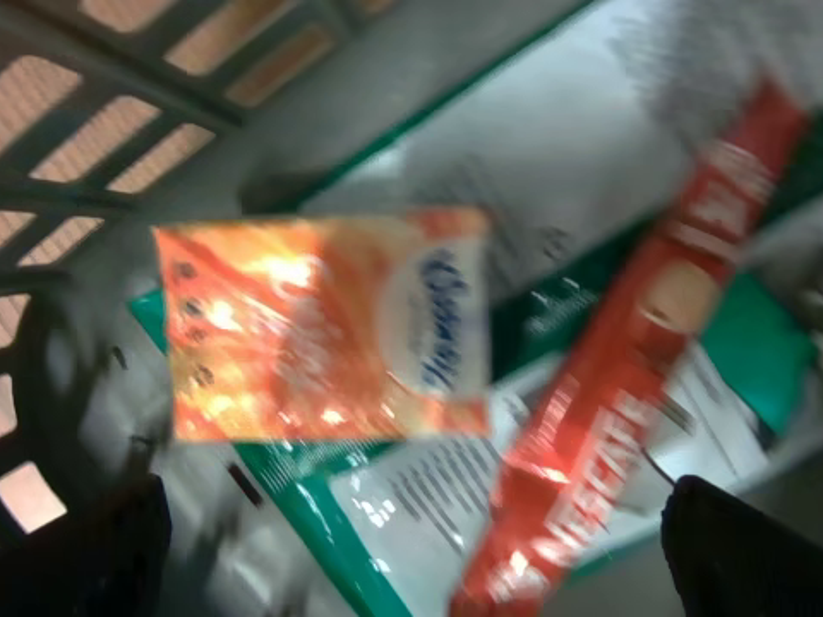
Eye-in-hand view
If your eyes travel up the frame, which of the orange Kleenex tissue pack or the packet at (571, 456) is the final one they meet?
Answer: the orange Kleenex tissue pack
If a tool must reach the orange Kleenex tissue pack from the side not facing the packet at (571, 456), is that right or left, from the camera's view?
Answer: left
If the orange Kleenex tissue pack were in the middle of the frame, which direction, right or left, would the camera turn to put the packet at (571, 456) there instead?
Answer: right
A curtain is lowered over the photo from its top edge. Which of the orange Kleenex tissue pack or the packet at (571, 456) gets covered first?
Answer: the orange Kleenex tissue pack
